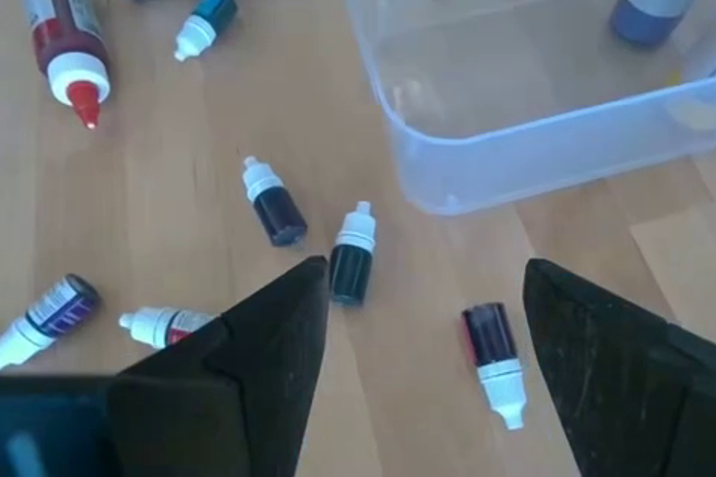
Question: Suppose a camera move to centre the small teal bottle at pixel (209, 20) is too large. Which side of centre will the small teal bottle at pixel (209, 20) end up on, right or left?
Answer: Right

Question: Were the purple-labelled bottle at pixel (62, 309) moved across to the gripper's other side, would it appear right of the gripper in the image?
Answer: Yes

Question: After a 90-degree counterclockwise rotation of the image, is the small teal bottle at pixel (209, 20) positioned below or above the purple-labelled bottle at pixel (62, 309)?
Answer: Above

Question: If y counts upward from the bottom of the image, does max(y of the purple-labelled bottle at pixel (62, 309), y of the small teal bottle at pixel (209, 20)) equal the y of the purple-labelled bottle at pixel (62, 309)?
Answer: No

